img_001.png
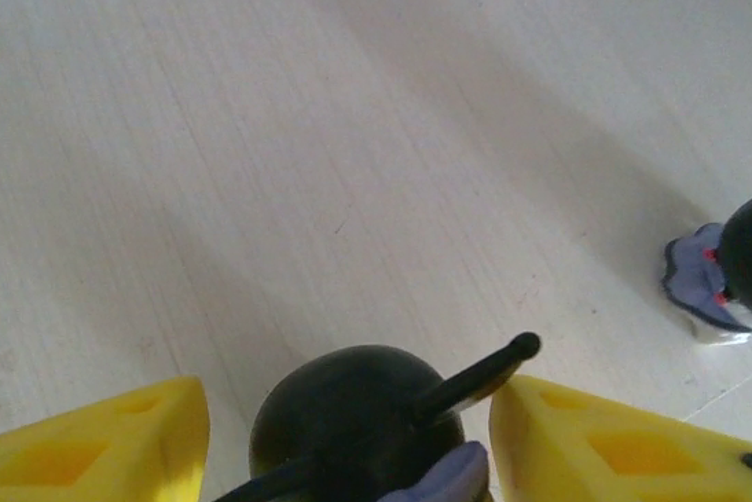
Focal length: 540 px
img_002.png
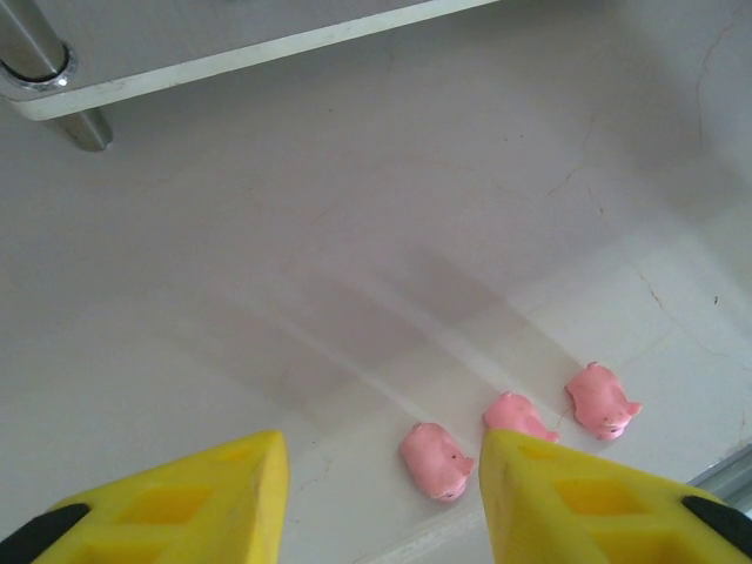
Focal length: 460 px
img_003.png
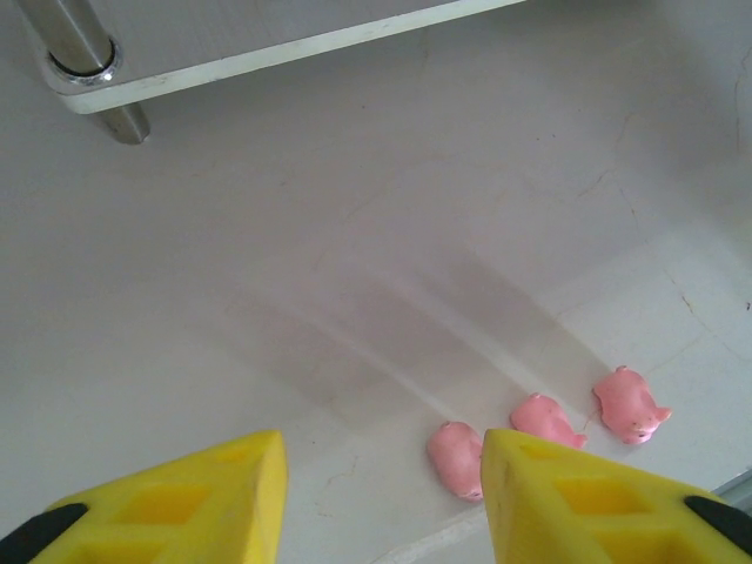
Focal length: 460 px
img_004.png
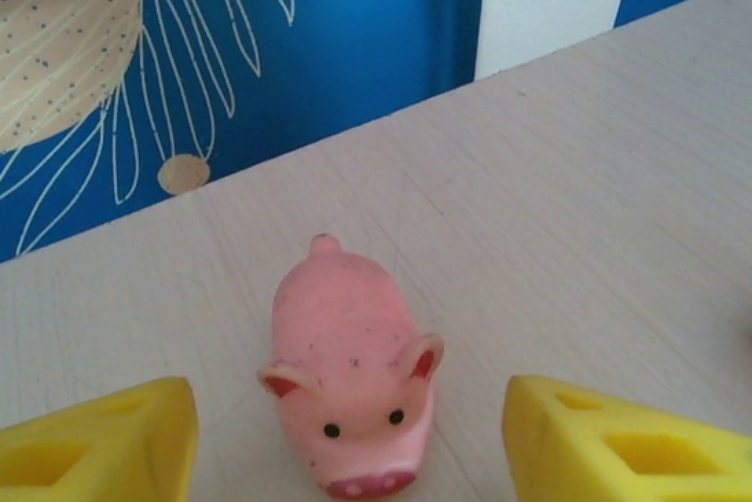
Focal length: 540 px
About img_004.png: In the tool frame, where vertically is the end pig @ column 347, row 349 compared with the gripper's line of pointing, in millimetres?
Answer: Up by 7 mm
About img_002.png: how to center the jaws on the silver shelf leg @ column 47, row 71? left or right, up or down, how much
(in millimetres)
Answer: Left by 149 mm / up by 68 mm
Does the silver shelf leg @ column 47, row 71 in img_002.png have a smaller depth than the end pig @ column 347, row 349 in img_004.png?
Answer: No
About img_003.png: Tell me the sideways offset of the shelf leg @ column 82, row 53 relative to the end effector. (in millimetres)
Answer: Left by 131 mm
